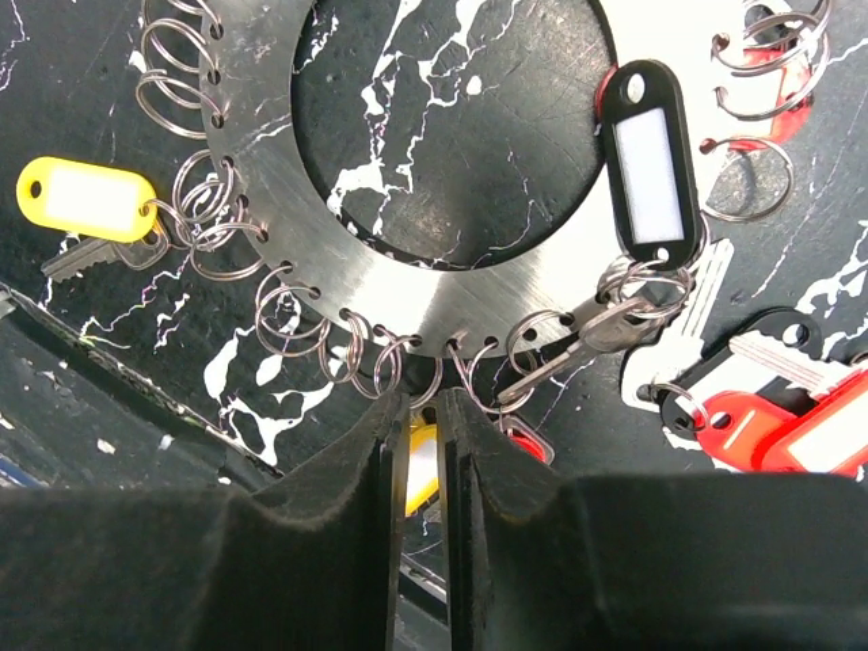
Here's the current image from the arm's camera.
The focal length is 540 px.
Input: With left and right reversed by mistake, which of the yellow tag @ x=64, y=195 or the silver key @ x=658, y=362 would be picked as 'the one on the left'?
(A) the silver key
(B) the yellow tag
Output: A
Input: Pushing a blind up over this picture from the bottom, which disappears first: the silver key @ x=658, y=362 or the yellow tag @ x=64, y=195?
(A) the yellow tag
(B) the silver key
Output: B
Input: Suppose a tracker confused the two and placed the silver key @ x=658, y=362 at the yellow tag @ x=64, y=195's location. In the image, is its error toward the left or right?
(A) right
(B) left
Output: B
